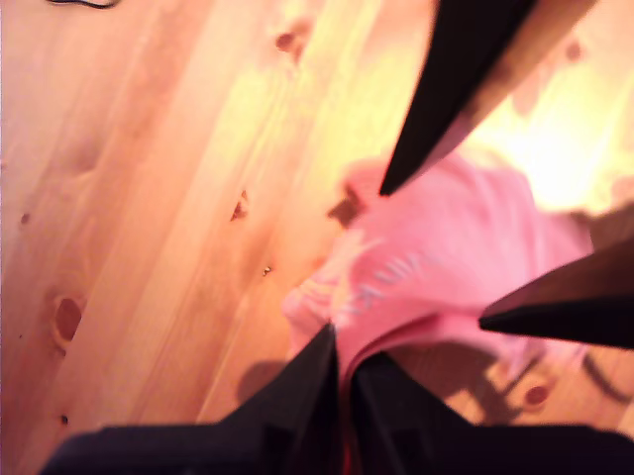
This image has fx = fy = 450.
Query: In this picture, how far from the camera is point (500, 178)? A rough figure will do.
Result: 13 inches
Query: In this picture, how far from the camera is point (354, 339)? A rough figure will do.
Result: 5 inches
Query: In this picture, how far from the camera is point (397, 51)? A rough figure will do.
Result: 14 inches
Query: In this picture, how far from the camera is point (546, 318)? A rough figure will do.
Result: 3 inches
